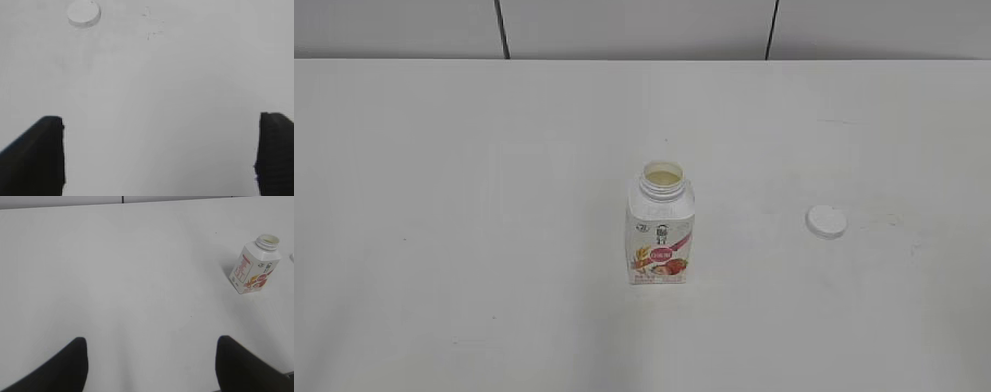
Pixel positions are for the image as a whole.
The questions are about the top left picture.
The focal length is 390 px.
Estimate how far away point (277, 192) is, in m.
0.105
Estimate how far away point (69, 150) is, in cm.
37.1
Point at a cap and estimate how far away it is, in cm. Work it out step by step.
Location: (84, 13)
Edges: (67, 13), (100, 13)
Size in the image = 100 - 67 = 33 px
Actual size ~ 4.1 cm
Distance = focal length * actual size / size in the image = 390 * 4.1 / 33 = 48.5 cm
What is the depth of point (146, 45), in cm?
44.9
